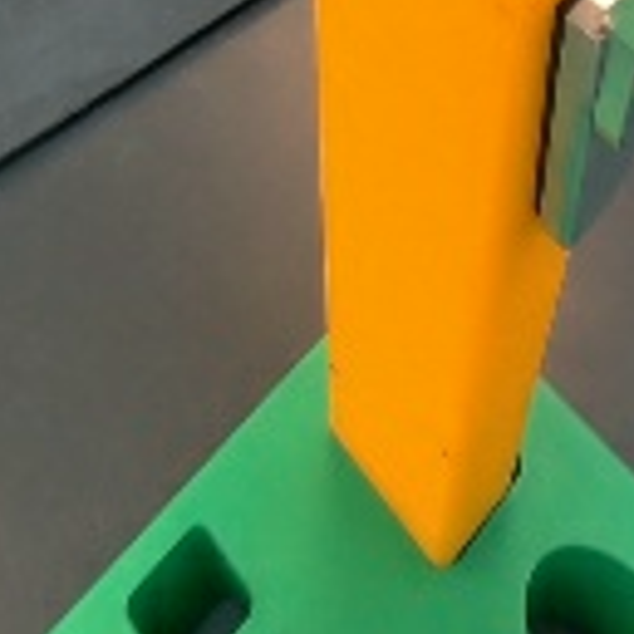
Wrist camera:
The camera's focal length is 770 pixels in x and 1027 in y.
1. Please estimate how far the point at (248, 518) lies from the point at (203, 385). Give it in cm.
8.2 centimeters
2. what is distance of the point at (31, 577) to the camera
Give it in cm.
Close to 28.2 centimeters.
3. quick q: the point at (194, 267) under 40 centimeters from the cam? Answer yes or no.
yes
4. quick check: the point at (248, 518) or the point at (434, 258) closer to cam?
The closer one is the point at (434, 258).
